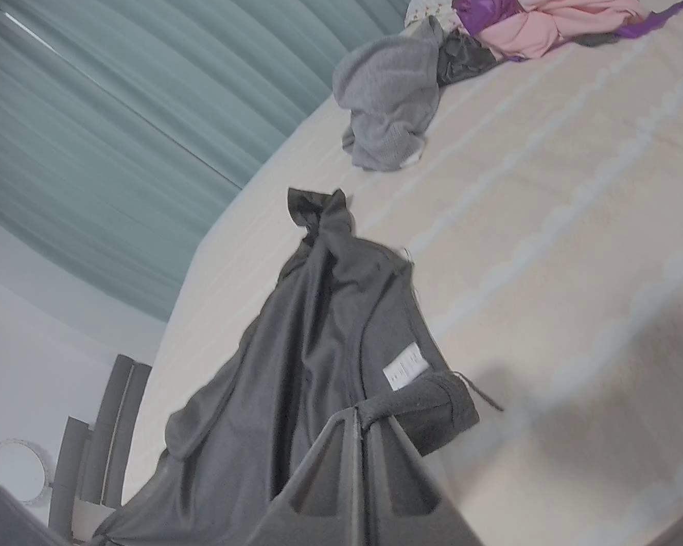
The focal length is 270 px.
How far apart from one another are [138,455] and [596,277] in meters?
1.00

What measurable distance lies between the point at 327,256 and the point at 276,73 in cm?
138.0

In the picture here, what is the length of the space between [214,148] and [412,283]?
159.1 centimetres

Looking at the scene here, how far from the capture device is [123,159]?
1294mm

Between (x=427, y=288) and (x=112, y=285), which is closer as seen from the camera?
(x=427, y=288)

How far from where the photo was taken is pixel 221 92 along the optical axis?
118.5 cm

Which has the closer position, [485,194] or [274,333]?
[485,194]

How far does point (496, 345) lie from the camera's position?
0.14 m

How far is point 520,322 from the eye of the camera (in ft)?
0.45

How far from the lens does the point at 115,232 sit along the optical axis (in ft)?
5.24

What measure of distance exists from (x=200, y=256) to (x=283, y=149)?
2.029 feet

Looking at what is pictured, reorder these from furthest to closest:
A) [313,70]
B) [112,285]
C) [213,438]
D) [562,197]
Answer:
[112,285]
[313,70]
[213,438]
[562,197]

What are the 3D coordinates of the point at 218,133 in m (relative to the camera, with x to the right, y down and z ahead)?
(-0.698, -0.781, 1.331)

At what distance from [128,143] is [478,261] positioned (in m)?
1.89

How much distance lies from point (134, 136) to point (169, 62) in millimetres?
476

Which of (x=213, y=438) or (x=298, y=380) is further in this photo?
(x=213, y=438)

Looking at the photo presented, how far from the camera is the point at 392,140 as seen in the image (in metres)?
0.28

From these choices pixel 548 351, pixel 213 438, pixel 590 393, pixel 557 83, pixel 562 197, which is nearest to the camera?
pixel 590 393

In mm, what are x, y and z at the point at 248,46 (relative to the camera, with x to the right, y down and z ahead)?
(-478, -1129, 1049)

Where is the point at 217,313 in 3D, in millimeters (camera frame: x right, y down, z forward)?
(-263, 84, 535)

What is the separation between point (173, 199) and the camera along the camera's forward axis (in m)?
1.54

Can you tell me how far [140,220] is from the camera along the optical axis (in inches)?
62.25

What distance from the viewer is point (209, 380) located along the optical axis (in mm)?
404
